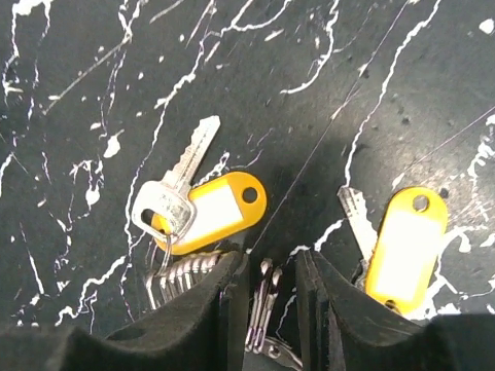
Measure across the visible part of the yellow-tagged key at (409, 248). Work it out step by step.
Actual span ≈ 2.2 cm
Endpoints: (377, 239), (436, 257)
Apparent span = sqrt((436 - 377)^2 + (257 - 239)^2) = 62 px
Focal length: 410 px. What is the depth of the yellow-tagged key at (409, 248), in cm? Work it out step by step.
Depth = focal length * actual span / apparent span = 410 * 2.2 / 62 = 14.5 cm
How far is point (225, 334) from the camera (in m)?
0.092
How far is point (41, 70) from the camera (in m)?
0.163
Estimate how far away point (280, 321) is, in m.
0.161
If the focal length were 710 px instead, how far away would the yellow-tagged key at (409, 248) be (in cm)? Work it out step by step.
Depth = focal length * actual span / apparent span = 710 * 2.2 / 62 = 25.2 cm
